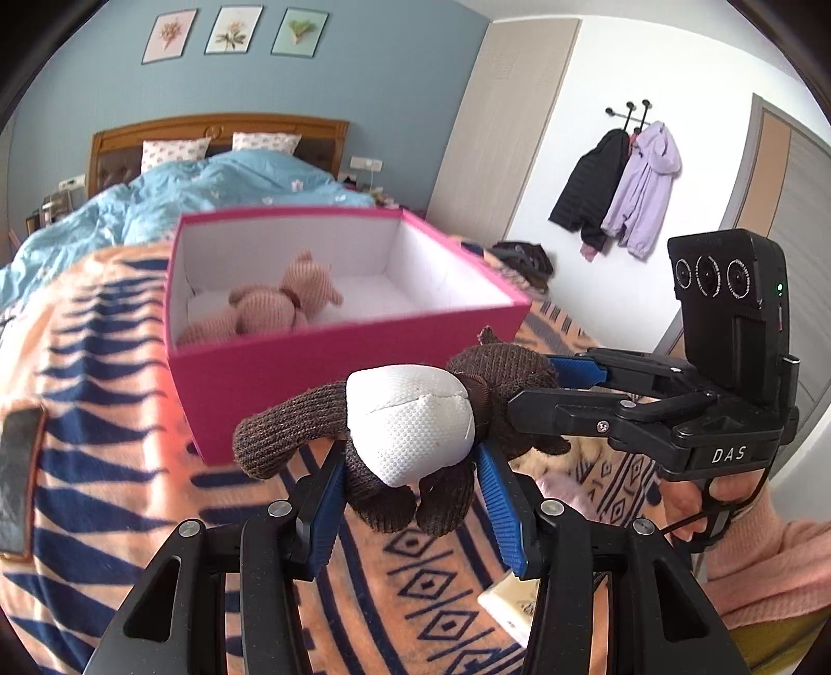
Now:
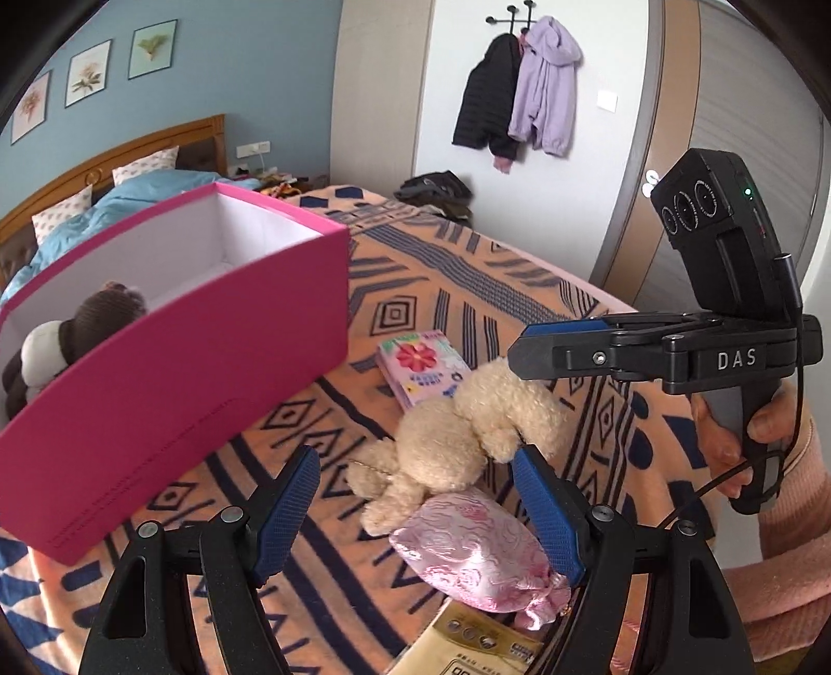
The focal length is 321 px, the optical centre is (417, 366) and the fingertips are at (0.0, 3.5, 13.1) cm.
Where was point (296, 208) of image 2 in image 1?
[483, 267]
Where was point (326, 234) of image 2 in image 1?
[517, 305]
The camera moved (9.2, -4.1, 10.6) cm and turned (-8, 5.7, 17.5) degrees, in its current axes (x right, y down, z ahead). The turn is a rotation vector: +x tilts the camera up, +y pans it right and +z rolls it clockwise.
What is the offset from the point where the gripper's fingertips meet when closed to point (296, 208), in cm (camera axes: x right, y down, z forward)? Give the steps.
Match in image 1: (483, 267)
Lens distortion: too large to triangulate
Depth by eye ≈ 19.4 cm
Right of the camera ≈ -8.5 cm
Down from the camera ≈ -11.1 cm
Offset = (right, down, depth) − fingertips = (-8.5, -11.1, 19.4) − (0.0, 3.5, 13.1) = (-8.5, -14.6, 6.3) cm
Is that point where the fingertips would close? no
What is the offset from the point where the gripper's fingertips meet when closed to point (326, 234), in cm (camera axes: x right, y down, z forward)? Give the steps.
Match in image 1: (517, 305)
Lens distortion: too large to triangulate
Depth by eye ≈ 16.2 cm
Right of the camera ≈ -5.0 cm
Down from the camera ≈ -7.3 cm
Offset = (right, down, depth) − fingertips = (-5.0, -7.3, 16.2) − (0.0, 3.5, 13.1) = (-5.0, -10.8, 3.1) cm
Is that point where the fingertips would close? no
